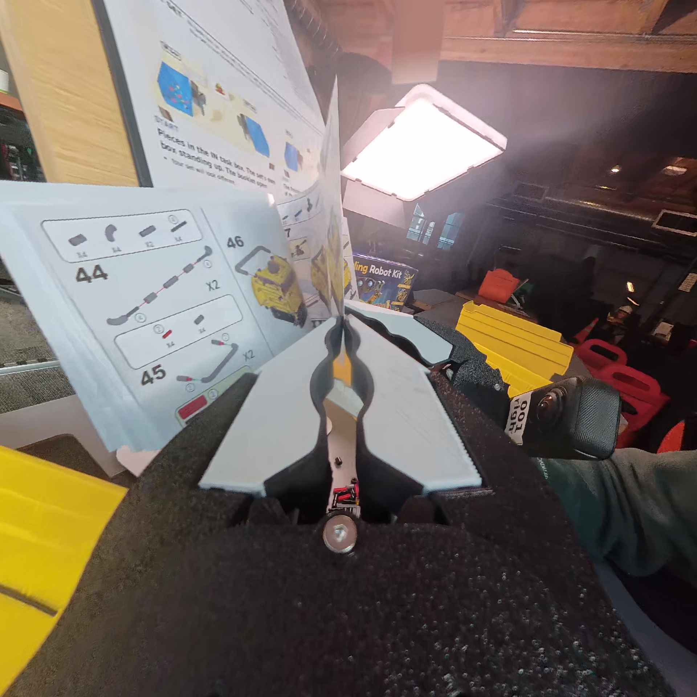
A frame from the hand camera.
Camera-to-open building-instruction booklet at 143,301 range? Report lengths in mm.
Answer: about 155 mm
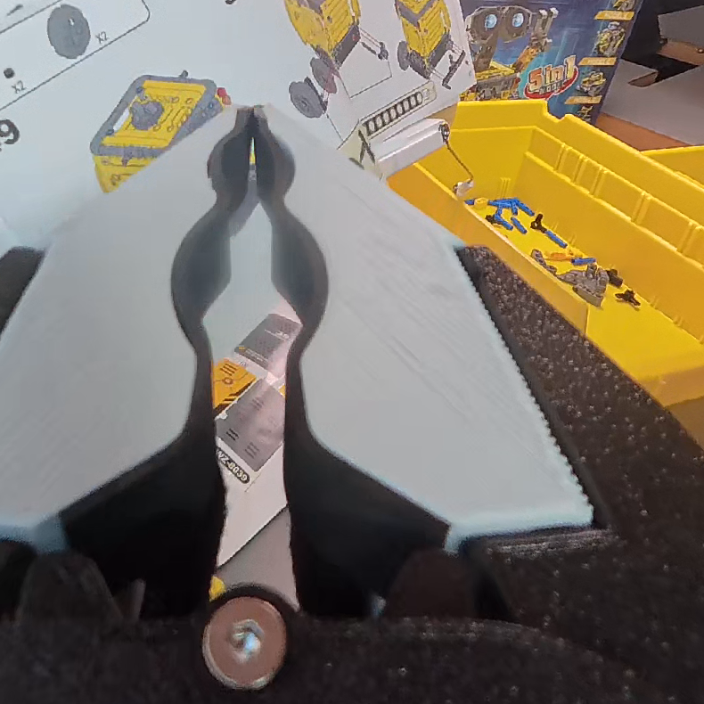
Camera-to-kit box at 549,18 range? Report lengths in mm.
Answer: about 653 mm
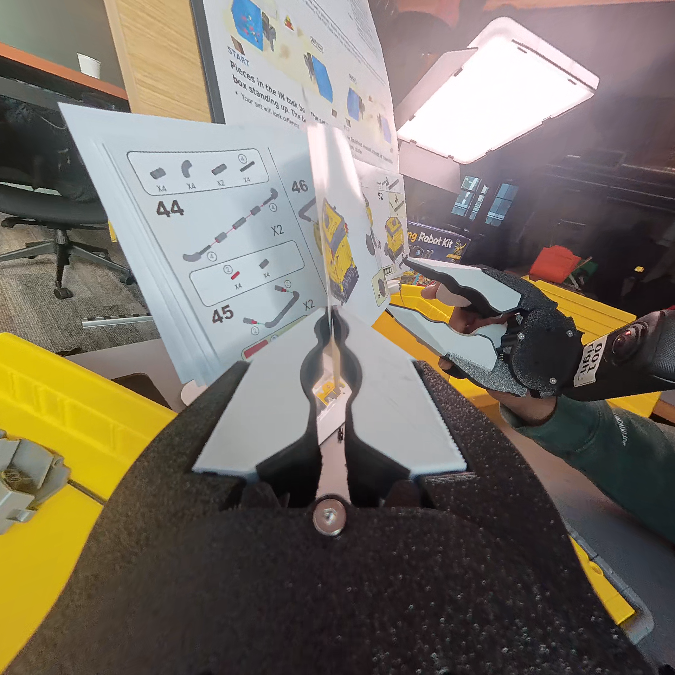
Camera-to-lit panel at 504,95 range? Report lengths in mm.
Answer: about 453 mm
